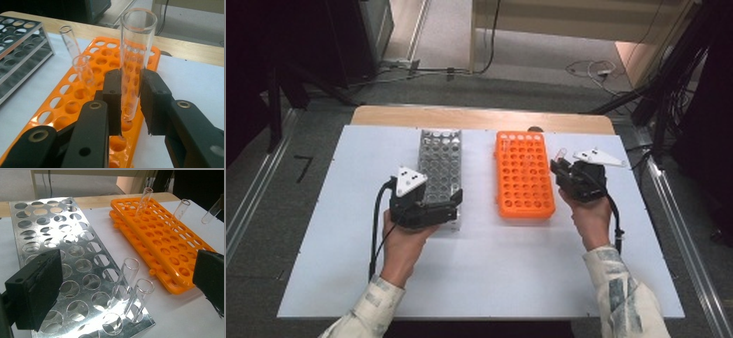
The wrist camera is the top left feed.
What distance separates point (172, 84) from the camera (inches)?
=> Approximately 10.5 in.
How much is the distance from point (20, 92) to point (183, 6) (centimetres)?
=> My estimate is 135.1 cm.
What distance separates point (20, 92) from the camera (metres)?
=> Estimated at 0.270 m.
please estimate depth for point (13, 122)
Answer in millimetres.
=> I'd estimate 234 mm.
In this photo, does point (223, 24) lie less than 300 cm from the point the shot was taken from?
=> yes
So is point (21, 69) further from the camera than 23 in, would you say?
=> no
